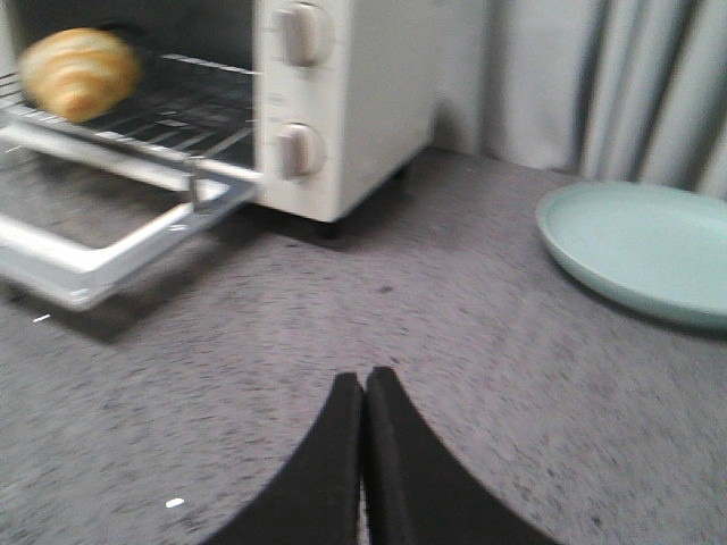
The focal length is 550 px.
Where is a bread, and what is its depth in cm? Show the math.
Position in the image: (80, 70)
Edge pixels: (31, 97), (129, 48)
Apparent size = √((129 − 31)² + (97 − 48)²) = 110 px
Real size ≈ 8.3 cm
Distance = focal length × real size ÷ apparent size = 550 × 8.3 ÷ 110 = 41.5 cm
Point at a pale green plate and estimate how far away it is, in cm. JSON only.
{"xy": [644, 244], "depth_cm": 46.0}
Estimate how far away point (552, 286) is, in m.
0.404
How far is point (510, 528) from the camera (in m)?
0.062
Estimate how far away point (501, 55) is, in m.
0.594
